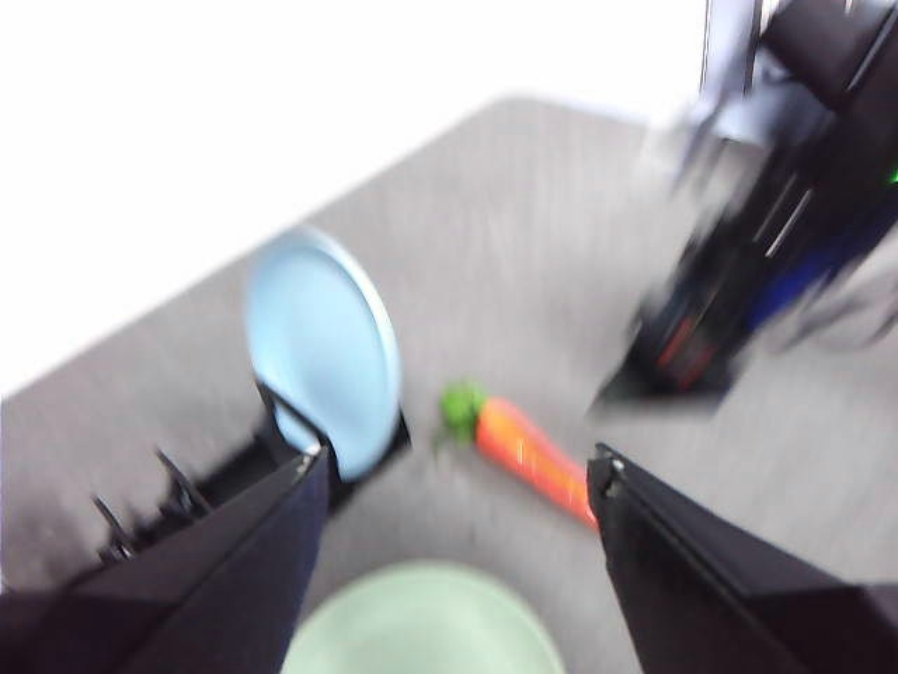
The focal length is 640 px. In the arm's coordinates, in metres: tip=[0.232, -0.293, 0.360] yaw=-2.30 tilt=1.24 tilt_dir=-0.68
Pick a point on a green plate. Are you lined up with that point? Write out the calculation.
Green plate: at (423, 624)
Going straight down, the gripper lands: below the picture
Offset right in the picture ≈ -0.077 m
Offset up in the picture ≈ 0.140 m
Picture right, in the arm's axes = (cos(yaw), sin(yaw)) = (cos(-2.30), sin(-2.30)) = (-0.666, -0.746)
Picture up, in the arm's axes = (-sin(yaw), cos(yaw)) = (0.746, -0.666)
Move = offset right × picture right + offset up × picture up = -0.077 × (-0.666, -0.746) + 0.140 × (0.746, -0.666) = (0.156, -0.036) m
Target = tip + move = (0.232, -0.293) + (0.156, -0.036) = (0.388, -0.329) m
Distance to move = √(0.156² + (-0.036)²) = 0.160 m
Lined up (within 0.02 m)? 0.160 ≥ 0.02, so no
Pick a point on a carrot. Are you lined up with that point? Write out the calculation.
Carrot: at (533, 452)
Going straight down, the gripper lands: below the picture
Offset right in the picture ≈ 0.017 m
Offset up in the picture ≈ 0.258 m
Picture right, in the arm's axes = (cos(yaw), sin(yaw)) = (cos(-2.30), sin(-2.30)) = (-0.666, -0.746)
Picture up, in the arm's axes = (-sin(yaw), cos(yaw)) = (0.746, -0.666)
Move = offset right × picture right + offset up × picture up = 0.017 × (-0.666, -0.746) + 0.258 × (0.746, -0.666) = (0.181, -0.185) m
Target = tip + move = (0.232, -0.293) + (0.181, -0.185) = (0.413, -0.478) m
Distance to move = √(0.181² + (-0.185)²) = 0.259 m
Lined up (within 0.02 m)? 0.259 ≥ 0.02, so no
